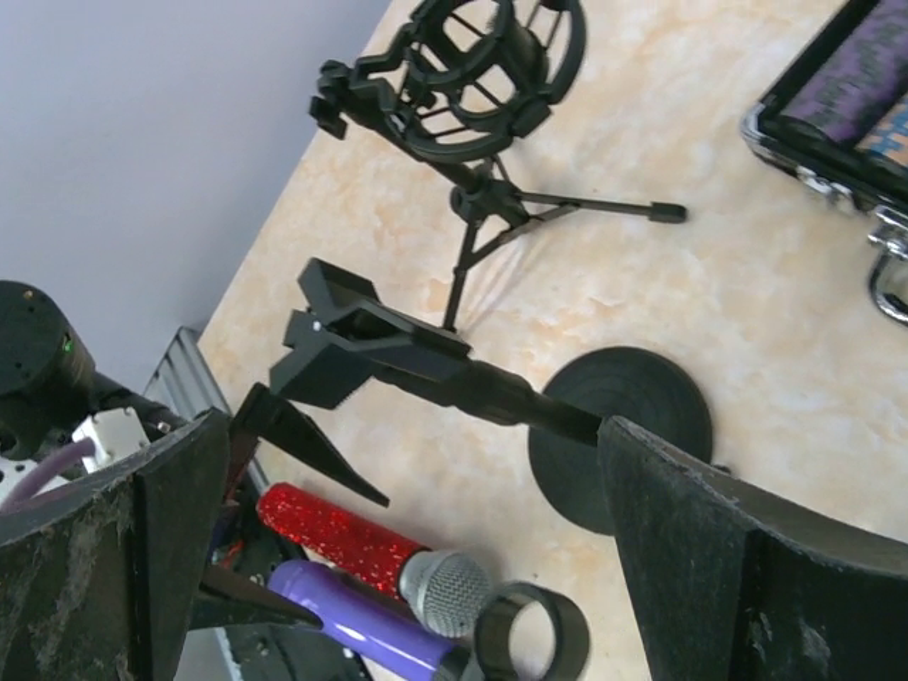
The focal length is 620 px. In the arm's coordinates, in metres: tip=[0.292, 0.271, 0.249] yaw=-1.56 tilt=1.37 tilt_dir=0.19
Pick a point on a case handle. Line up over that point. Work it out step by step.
Case handle: pixel (898, 234)
Going straight down, the gripper lands at: (719, 535)
Offset right in the picture ≈ 0.110 m
Offset up in the picture ≈ 0.112 m
Picture right, in the arm's axes = (cos(yaw), sin(yaw)) = (cos(-1.56), sin(-1.56)) = (0.011, -1.000)
Picture up, in the arm's axes = (-sin(yaw), cos(yaw)) = (1.000, 0.011)
Move = offset right × picture right + offset up × picture up = 0.110 × (0.011, -1.000) + 0.112 × (1.000, 0.011) = (0.113, -0.109) m
New position = tip + move = (0.292, 0.271) + (0.113, -0.109) = (0.405, 0.162) m
Length of the move = √(0.113² + (-0.109)²) = 0.157 m
Lined up to begin with (within 0.02 m)? 0.157 ≥ 0.02, so no
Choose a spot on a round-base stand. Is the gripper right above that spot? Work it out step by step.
Round-base stand: pixel (622, 382)
Going straight down, the gripper lands at: (719, 535)
Offset right in the picture ≈ -0.032 m
Offset up in the picture ≈ 0.086 m
Picture right, in the arm's axes = (cos(yaw), sin(yaw)) = (cos(-1.56), sin(-1.56)) = (0.011, -1.000)
Picture up, in the arm's axes = (-sin(yaw), cos(yaw)) = (1.000, 0.011)
Move = offset right × picture right + offset up × picture up = -0.032 × (0.011, -1.000) + 0.086 × (1.000, 0.011) = (0.086, 0.033) m
New position = tip + move = (0.292, 0.271) + (0.086, 0.033) = (0.378, 0.304) m
Length of the move = √(0.086² + 0.033²) = 0.092 m
Lined up (within 0.02 m)? 0.092 ≥ 0.02, so no
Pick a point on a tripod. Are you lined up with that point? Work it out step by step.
Tripod: pixel (359, 98)
Going straight down, the gripper lands at: (719, 535)
Offset right in the picture ≈ -0.080 m
Offset up in the picture ≈ 0.202 m
Picture right, in the arm's axes = (cos(yaw), sin(yaw)) = (cos(-1.56), sin(-1.56)) = (0.011, -1.000)
Picture up, in the arm's axes = (-sin(yaw), cos(yaw)) = (1.000, 0.011)
Move = offset right × picture right + offset up × picture up = -0.080 × (0.011, -1.000) + 0.202 × (1.000, 0.011) = (0.201, 0.082) m
New position = tip + move = (0.292, 0.271) + (0.201, 0.082) = (0.493, 0.353) m
Length of the move = √(0.201² + 0.082²) = 0.217 m
Lined up (within 0.02 m)? 0.217 ≥ 0.02, so no
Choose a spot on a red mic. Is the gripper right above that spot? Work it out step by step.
Red mic: pixel (368, 549)
Going straight down, the gripper lands at: (719, 535)
Offset right in the picture ≈ -0.221 m
Offset up in the picture ≈ 0.007 m (measured in the arm's xy plane; from this camera angle, the point appears below the landing spot)
Picture right, in the arm's axes = (cos(yaw), sin(yaw)) = (cos(-1.56), sin(-1.56)) = (0.011, -1.000)
Picture up, in the arm's axes = (-sin(yaw), cos(yaw)) = (1.000, 0.011)
Move = offset right × picture right + offset up × picture up = -0.221 × (0.011, -1.000) + 0.007 × (1.000, 0.011) = (0.005, 0.221) m
New position = tip + move = (0.292, 0.271) + (0.005, 0.221) = (0.297, 0.492) m
Length of the move = √(0.005² + 0.221²) = 0.221 m
Lined up (within 0.02 m)? 0.221 ≥ 0.02, so no
